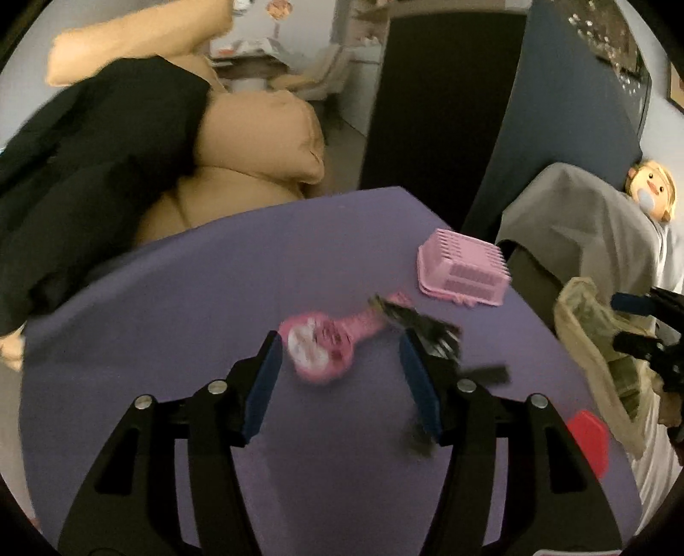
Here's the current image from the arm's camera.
How far from the camera would you say the tabletop at pixel (171, 342) is in m? Digits only.
0.166
Where along the depth axis is the surface at (358, 405), counting from the camera in m? Digits only.
0.151
